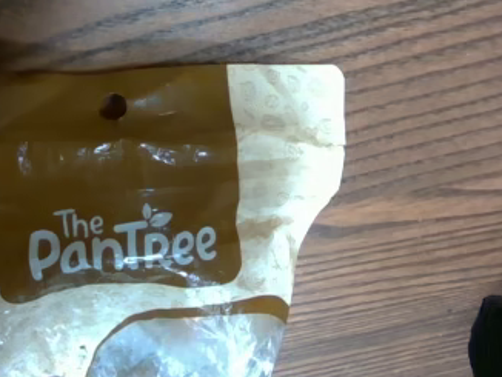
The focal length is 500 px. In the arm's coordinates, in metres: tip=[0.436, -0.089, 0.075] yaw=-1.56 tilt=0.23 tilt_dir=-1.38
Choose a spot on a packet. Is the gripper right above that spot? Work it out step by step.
Packet: at (108, 196)
Where the gripper would land: (176, 187)
Gap right in the image ≈ -0.019 m
Gap up in the image ≈ -0.001 m
Image right, in the arm's axes = (cos(yaw), sin(yaw)) = (cos(-1.56), sin(-1.56)) = (0.011, -1.000)
Image up, in the arm's axes = (-sin(yaw), cos(yaw)) = (1.000, 0.011)
Move = gap right * image right + gap up * image up = -0.019 * (0.011, -1.000) + (-0.001) * (1.000, 0.011) = (-0.001, 0.019) m
New position = tip + move = (0.436, -0.089) + (-0.001, 0.019) = (0.435, -0.070) m
Distance to move = sqrt((-0.001)^2 + 0.019^2) = 0.019 m
Lined up (within 0.02 m)? 0.019 < 0.02, so yes
